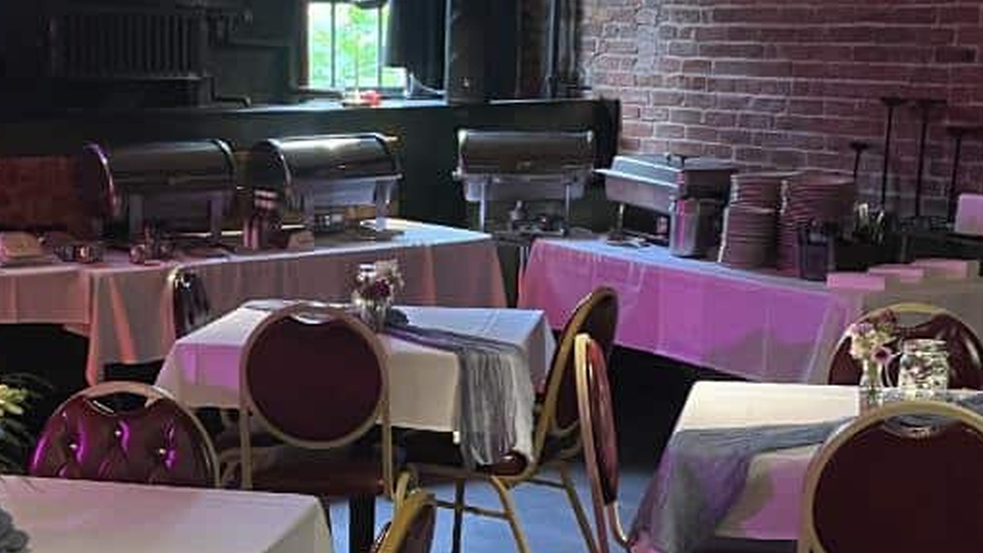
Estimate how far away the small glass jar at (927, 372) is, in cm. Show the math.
Edge pixels: (923, 338), (924, 399)
Actual size ≈ 12.8 cm
Size in the image = √((924 - 923)² + (399 - 338)²) = 61 px
Focal length ≈ 1520 px
Distance = focal length × actual size / size in the image = 1520 × 12.8 / 61 = 319.0 cm
